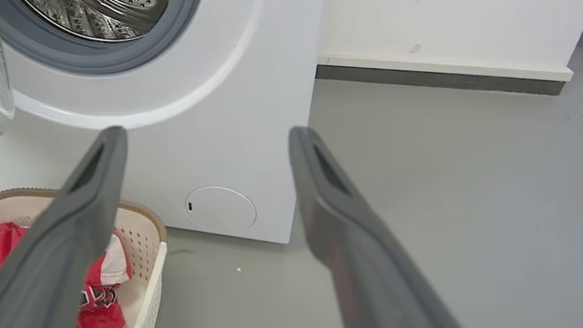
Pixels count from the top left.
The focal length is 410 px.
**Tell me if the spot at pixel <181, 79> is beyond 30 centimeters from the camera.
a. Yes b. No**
a

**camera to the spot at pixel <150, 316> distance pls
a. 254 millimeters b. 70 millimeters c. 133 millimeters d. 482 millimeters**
d

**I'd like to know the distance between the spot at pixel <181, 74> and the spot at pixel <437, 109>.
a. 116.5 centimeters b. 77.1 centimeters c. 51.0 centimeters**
b

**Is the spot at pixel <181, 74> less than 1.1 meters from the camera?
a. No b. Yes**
b

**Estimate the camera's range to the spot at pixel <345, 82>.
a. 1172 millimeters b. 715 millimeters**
a

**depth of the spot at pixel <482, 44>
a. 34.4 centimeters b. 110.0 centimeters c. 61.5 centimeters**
b

